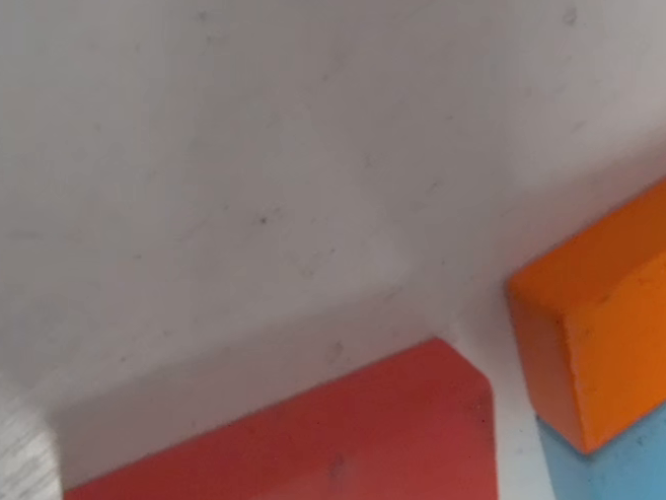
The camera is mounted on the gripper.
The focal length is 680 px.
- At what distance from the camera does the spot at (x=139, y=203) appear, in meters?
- 0.081 meters.
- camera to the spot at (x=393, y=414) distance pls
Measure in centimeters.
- 9.9 centimeters.
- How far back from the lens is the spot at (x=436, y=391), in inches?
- 4.0 inches.
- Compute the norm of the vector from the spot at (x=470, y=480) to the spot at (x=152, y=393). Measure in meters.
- 0.050 meters.
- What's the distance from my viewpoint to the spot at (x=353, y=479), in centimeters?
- 9.6 centimeters.
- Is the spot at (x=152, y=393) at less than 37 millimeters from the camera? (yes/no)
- No.
